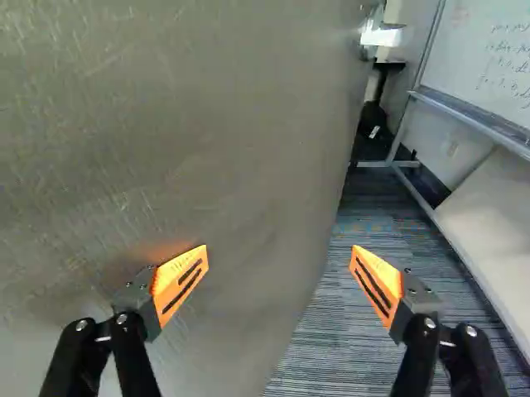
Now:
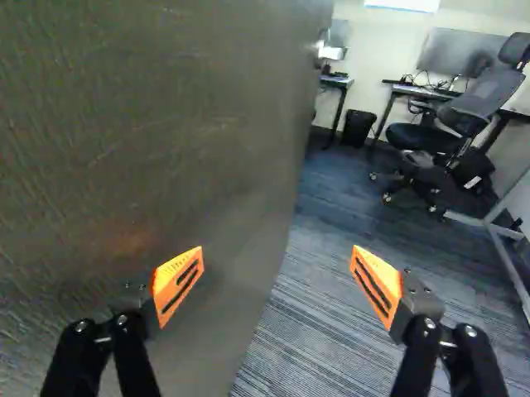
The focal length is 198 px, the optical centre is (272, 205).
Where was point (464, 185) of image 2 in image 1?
[369, 136]
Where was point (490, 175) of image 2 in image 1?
[387, 122]
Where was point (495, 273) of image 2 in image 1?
[405, 199]
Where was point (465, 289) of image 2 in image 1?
[386, 220]
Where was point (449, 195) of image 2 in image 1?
[359, 148]
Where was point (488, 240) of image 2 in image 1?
[393, 175]
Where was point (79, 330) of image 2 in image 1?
on the gripper
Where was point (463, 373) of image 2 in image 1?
on the gripper
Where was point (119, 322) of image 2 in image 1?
on the gripper
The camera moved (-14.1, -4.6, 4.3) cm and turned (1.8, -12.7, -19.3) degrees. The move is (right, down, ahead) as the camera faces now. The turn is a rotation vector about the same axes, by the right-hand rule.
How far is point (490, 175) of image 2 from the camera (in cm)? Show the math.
Match in image 1: (387, 122)
Lens distortion: too large to triangulate
Estimated depth ≈ 196.8 cm
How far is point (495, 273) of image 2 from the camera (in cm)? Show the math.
Match in image 1: (405, 199)
Lens distortion: too large to triangulate
Estimated depth ≈ 120.1 cm
